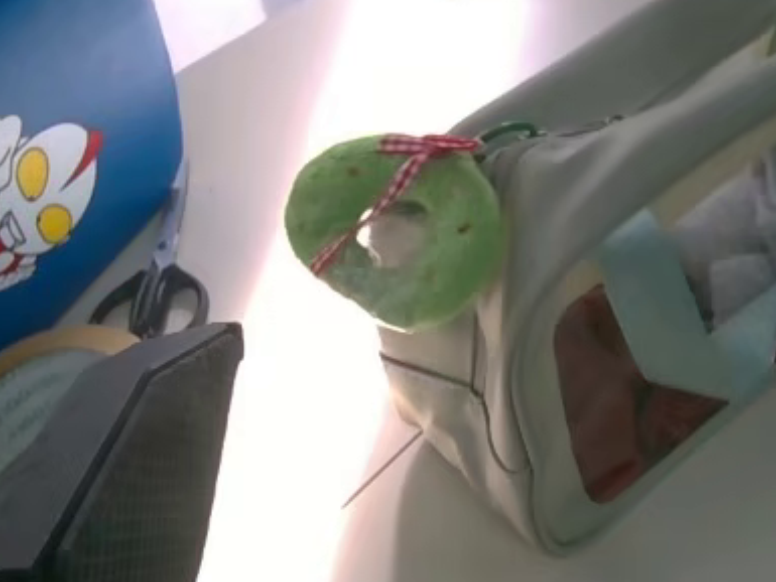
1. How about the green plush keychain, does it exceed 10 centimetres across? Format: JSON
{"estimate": false}
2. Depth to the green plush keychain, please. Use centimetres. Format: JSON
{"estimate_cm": 23}
